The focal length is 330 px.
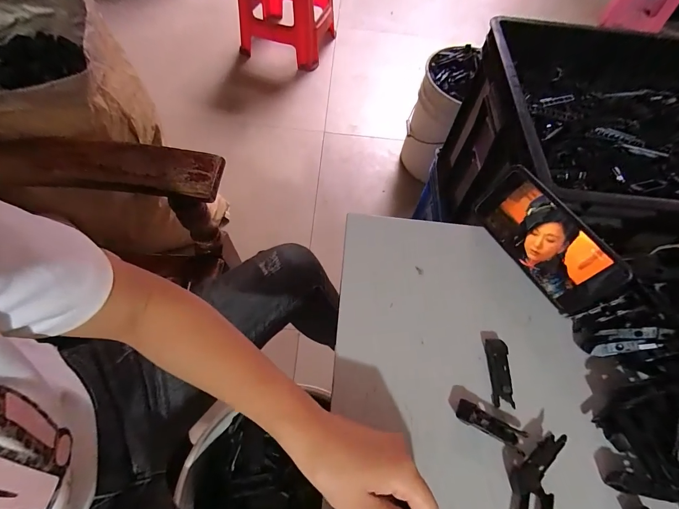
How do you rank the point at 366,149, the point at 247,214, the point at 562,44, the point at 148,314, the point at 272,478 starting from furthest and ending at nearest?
the point at 366,149, the point at 247,214, the point at 562,44, the point at 272,478, the point at 148,314

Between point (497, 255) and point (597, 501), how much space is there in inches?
9.83

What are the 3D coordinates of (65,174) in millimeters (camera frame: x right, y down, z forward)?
(-395, -116, 476)

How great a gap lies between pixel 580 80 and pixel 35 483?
86.8cm

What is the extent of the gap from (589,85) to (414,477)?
721 millimetres

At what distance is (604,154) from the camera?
49.0 centimetres

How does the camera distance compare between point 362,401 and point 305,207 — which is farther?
point 305,207

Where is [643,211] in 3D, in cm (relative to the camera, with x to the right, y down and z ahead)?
(35.5, -5.0, 38.7)

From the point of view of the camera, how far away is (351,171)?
1.22m

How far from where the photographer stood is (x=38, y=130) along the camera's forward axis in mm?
499

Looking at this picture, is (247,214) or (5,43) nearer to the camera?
(5,43)

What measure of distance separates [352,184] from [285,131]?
38.7 centimetres

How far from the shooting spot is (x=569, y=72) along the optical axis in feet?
1.91

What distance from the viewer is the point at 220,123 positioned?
1.37 meters

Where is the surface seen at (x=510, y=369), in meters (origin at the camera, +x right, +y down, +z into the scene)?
(0.175, 0.117, 0.339)

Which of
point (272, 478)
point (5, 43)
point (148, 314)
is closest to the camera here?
point (148, 314)

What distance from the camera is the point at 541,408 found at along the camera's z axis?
1.081ft

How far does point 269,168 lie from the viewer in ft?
4.02

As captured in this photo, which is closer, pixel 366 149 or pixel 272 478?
pixel 272 478

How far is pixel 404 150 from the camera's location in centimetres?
119.5

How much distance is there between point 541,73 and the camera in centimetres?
58.2

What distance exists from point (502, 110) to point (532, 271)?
0.27 meters

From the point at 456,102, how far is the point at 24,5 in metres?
0.95
